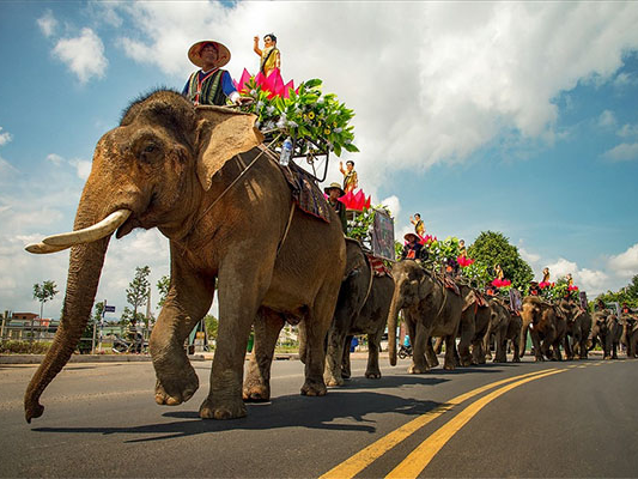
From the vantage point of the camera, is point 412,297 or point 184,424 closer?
point 184,424

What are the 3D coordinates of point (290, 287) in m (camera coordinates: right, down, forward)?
(-0.32, 0.54, 5.19)

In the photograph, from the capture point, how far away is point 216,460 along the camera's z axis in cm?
262

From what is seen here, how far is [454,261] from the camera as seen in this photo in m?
15.6

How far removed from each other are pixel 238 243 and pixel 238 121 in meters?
1.09

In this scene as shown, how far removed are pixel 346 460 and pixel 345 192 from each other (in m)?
5.87

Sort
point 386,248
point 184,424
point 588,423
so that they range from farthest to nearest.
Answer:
point 386,248
point 588,423
point 184,424

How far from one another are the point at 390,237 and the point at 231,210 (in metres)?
6.16

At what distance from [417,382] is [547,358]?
17.6 m

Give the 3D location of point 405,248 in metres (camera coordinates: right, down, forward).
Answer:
(2.14, 0.22, 11.46)

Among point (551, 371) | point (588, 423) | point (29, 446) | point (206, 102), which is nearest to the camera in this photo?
point (29, 446)

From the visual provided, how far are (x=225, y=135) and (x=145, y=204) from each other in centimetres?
92

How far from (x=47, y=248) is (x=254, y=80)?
111 inches

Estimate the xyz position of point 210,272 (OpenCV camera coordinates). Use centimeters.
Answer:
(-103, 31, 444)

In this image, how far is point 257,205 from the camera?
421 cm

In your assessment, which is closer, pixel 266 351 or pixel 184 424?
pixel 184 424

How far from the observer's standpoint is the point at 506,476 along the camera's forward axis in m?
2.65

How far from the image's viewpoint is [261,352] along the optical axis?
5.33 m

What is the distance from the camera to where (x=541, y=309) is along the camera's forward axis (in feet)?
65.5

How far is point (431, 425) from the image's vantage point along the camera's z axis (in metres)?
3.89

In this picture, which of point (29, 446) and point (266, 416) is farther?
point (266, 416)

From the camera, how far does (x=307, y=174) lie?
18.7 feet

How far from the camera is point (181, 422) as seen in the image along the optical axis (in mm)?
3657
